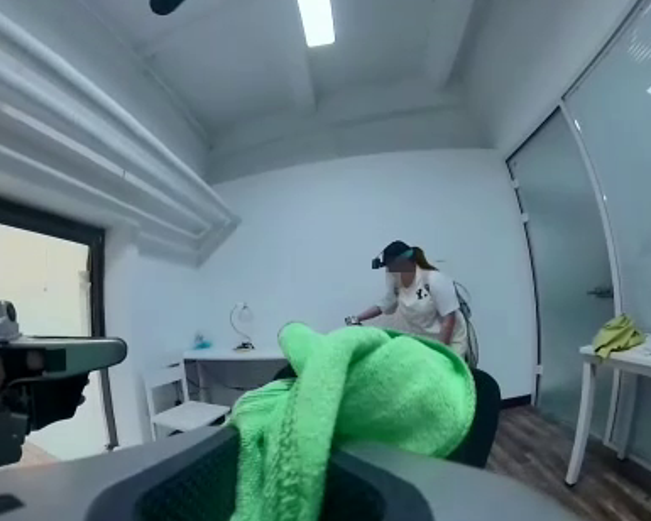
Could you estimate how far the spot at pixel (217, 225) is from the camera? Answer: 262.9 cm, roughly.
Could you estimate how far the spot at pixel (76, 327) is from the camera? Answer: 117.0 cm, roughly.
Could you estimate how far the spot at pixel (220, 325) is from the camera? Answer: 236.0 cm, roughly.
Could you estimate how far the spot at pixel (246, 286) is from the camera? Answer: 246.4 cm, roughly.
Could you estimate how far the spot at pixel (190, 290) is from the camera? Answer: 229.1 cm, roughly.
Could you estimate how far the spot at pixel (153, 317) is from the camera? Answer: 167.3 cm, roughly.
